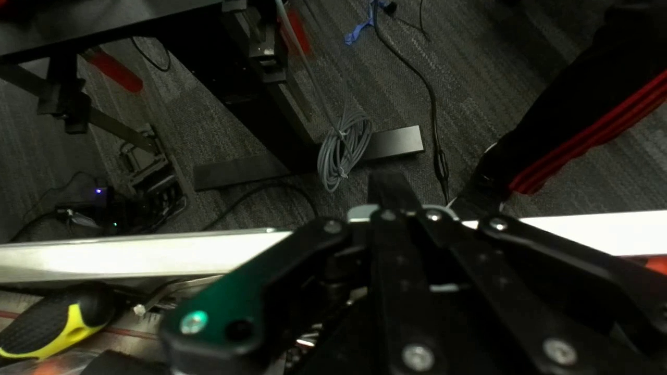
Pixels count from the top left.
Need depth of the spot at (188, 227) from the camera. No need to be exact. Around 1.15 meters
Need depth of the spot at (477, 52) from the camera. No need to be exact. Around 1.13 meters
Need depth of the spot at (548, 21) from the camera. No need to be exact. Around 1.11 meters
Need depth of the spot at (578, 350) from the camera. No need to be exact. Around 0.07 meters
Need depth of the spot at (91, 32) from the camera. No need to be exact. Around 0.33 meters
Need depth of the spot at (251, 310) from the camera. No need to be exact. Around 0.08 meters
